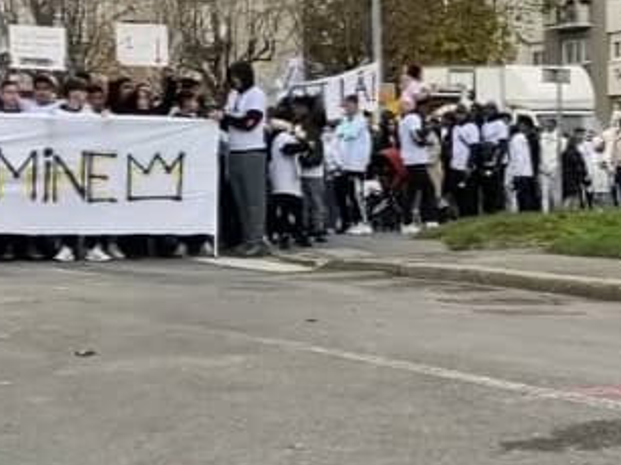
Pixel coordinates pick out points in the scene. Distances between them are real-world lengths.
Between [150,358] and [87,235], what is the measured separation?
24.8 ft

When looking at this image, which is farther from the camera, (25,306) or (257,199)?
(257,199)

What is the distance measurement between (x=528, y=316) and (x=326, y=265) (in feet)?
15.5

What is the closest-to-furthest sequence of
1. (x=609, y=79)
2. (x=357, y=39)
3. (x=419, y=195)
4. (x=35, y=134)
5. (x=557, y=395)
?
(x=557, y=395)
(x=35, y=134)
(x=419, y=195)
(x=357, y=39)
(x=609, y=79)

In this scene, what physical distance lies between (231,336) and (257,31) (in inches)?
1749

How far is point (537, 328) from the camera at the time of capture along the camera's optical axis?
973 cm

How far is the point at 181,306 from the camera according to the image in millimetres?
10920

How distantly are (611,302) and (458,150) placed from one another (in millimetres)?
8922

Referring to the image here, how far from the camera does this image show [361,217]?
19.8 metres

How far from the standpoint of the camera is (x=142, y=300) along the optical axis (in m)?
11.3

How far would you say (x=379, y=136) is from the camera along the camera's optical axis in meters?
21.5

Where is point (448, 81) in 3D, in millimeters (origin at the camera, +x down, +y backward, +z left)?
(-3613, -34158, -3291)

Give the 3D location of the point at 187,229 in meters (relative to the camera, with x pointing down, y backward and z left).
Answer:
(-0.03, -16.00, 1.35)

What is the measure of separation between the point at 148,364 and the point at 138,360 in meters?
0.17

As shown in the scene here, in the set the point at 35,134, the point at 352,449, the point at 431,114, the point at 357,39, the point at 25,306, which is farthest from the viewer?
the point at 357,39

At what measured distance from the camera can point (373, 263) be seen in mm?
14648

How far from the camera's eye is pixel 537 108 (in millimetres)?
34141

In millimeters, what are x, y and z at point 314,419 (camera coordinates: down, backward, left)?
(853, -6525, -19)

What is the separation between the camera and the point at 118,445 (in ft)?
20.2

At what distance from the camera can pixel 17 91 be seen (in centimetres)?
1620

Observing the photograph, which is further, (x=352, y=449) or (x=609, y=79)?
(x=609, y=79)

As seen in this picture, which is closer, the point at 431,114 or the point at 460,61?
the point at 431,114

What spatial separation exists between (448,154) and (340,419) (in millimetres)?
14624
